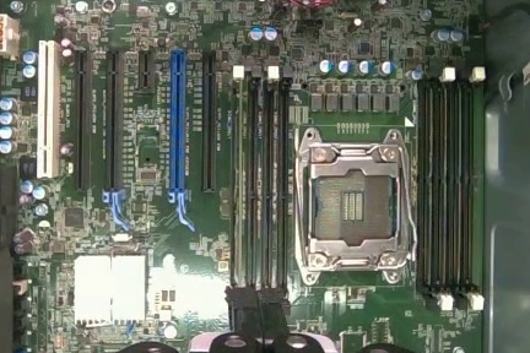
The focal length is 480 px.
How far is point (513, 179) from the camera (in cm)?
30.4
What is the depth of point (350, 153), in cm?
32.0
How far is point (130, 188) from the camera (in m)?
0.319
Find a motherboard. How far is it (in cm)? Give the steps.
Location: (210, 140)
Opposite edges: (21, 184), (481, 172)
Apparent span = sqrt((481 - 21)^2 + (184 - 172)^2) = 460 px
Physical span ≈ 30.6 cm
Depth = focal length * physical span / apparent span = 480 * 30.6 / 460 = 31.9 cm
